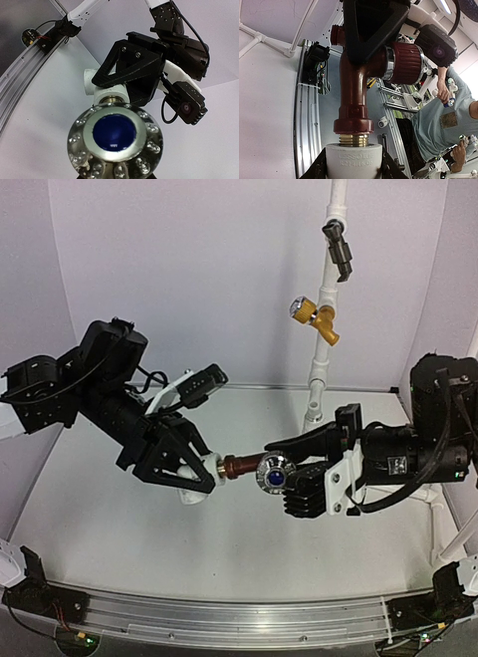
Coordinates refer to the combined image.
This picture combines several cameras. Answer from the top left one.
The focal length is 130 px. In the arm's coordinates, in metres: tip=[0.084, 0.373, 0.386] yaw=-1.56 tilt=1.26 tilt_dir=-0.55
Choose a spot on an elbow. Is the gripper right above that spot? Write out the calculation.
Elbow: pixel (109, 92)
Where the gripper would land: (8, 138)
Gap right in the picture ≈ -0.002 m
Gap up in the picture ≈ 0.056 m
Picture right, in the arm's axes = (cos(yaw), sin(yaw)) = (cos(-1.56), sin(-1.56)) = (0.011, -1.000)
Picture up, in the arm's axes = (-sin(yaw), cos(yaw)) = (1.000, 0.011)
Move = gap right * picture right + gap up * picture up = -0.002 * (0.011, -1.000) + 0.056 * (1.000, 0.011) = (0.056, 0.003) m
Goal = tip + move = (0.084, 0.373) + (0.056, 0.003) = (0.140, 0.376) m
Length of the move = sqrt(0.056^2 + 0.003^2) = 0.056 m
Lined up (within 0.02 m)? 0.056 >= 0.02, so no
